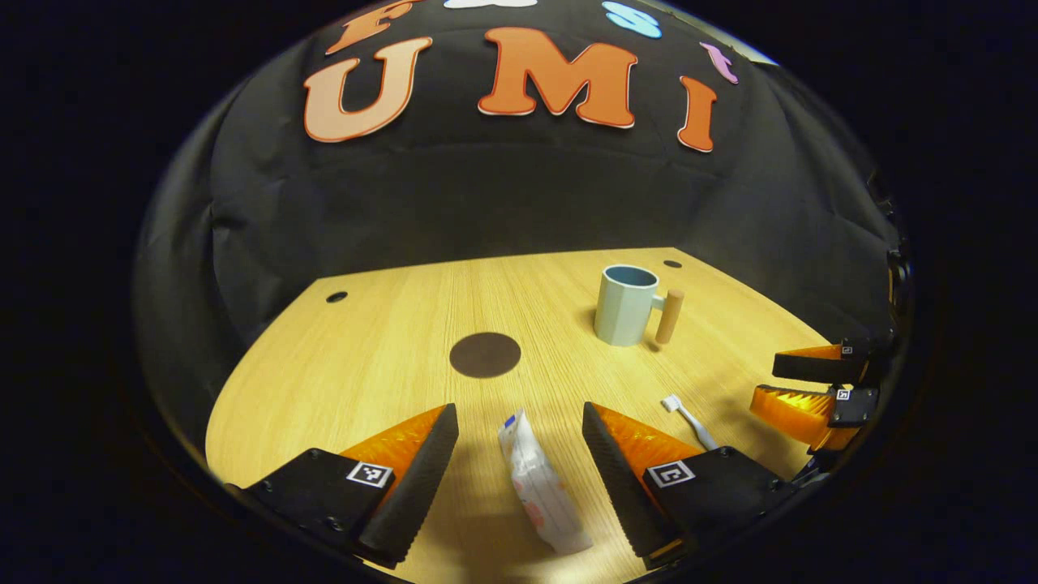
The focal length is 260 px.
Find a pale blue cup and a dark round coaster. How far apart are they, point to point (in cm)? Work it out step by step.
Pale blue cup: at (624, 305), depth ≈ 28.5 cm
Dark round coaster: at (485, 355), depth ≈ 31.2 cm
Gap across the image ≈ 17.9 cm
Depth gap = 31.2 − 28.5 = 2.7 cm
Straight-line distance = √(gap across the image² + depth gap²) = √(17.9² + 2.7²) = 18.1 cm
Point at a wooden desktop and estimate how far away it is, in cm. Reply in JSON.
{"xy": [389, 365], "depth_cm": 30.1}
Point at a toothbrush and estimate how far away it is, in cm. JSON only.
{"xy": [688, 419], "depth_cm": 19.5}
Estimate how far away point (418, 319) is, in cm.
40.4
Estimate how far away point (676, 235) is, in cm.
71.6
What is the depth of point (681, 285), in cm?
47.6
